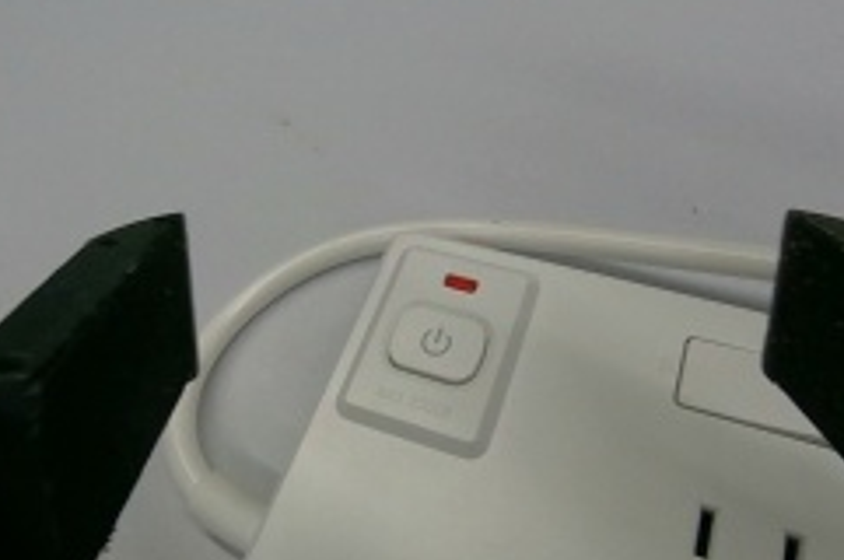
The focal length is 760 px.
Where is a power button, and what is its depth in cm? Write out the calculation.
Position in the image: (439, 337)
Edges: (392, 331), (480, 355)
Size in pixels = √((480 − 392)² + (355 − 331)²) = 91 px
Physical size ≈ 1.8 cm
Depth = focal length × physical size / size in pixels = 760 × 1.8 / 91 = 15.0 cm
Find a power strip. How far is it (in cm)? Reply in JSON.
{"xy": [562, 467], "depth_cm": 13.0}
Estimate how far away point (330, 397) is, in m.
0.144
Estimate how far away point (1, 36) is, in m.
0.270
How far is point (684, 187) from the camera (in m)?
0.190
